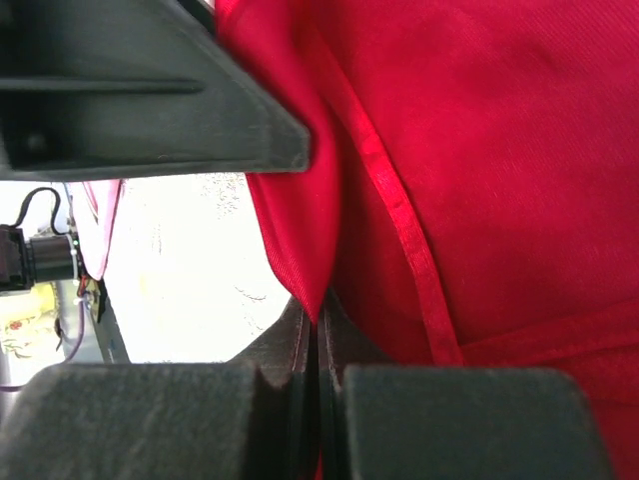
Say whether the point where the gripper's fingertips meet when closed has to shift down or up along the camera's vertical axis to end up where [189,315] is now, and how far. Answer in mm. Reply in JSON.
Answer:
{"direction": "down", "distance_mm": 30}

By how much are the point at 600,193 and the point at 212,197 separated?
0.189 metres

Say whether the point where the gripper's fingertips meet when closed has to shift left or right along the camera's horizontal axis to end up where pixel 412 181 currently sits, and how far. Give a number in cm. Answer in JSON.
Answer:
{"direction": "right", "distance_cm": 2.9}

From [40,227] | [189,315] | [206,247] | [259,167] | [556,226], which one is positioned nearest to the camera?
[556,226]

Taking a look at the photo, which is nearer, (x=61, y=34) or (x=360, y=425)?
(x=360, y=425)

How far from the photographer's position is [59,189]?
61.3 centimetres

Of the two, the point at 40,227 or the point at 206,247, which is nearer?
the point at 206,247

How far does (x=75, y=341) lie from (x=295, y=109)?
80.9 centimetres

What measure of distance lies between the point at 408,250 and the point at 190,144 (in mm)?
70

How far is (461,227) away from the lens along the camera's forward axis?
107 millimetres

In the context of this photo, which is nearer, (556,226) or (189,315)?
(556,226)

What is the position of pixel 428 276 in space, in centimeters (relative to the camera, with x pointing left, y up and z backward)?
(-3.2, -0.9, -11.4)

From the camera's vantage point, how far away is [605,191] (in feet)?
0.271

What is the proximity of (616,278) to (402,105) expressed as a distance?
71mm

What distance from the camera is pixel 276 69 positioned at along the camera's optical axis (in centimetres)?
10.9

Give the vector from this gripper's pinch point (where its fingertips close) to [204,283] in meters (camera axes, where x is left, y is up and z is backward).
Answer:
(0.072, -0.005, -0.098)

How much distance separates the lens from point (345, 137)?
13.1 cm

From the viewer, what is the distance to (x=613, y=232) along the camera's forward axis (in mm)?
82

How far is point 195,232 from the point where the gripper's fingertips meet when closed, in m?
0.131

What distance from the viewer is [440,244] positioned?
0.368ft

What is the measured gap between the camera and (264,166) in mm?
111

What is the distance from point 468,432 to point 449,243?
0.278 ft

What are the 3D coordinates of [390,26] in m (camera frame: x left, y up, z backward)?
(-0.021, 0.063, -0.113)

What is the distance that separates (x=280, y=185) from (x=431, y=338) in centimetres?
6.3

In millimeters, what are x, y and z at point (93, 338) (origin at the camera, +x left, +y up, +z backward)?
(334, -138, -574)

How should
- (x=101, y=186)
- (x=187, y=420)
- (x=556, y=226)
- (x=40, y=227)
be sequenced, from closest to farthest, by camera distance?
1. (x=187, y=420)
2. (x=556, y=226)
3. (x=101, y=186)
4. (x=40, y=227)

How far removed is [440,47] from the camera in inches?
4.09
